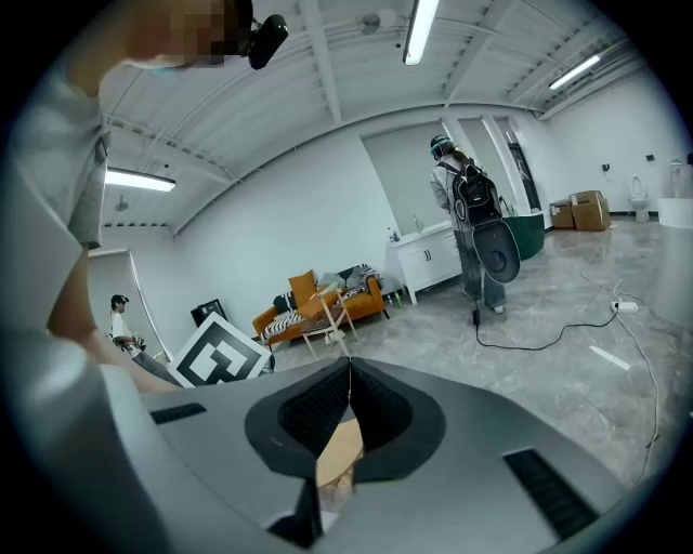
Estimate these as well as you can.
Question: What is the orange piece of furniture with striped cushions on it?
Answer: A sofa

Question: How far is the backpack at (471, 218) from me, looking through this camera? Give it in m.
Answer: 1.04 m

Question: Could you work out the distance between the surface at (312, 256) and the backpack at (471, 218)? Give it in m.
Answer: 2.01 m

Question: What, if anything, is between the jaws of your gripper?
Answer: A flat, tan, wood-coloured piece

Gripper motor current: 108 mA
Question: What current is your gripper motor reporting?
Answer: My gripper motor is reporting a current of 108 mA.

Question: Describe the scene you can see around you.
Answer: This is a bright indoor room with white walls, a white beamed ceiling and a shiny grey floor. There is furniture along the walls, cardboard boxes in a corner and cables on the floor. Several people are in the room, including one standing with their back to the camera and one very close by on the left.

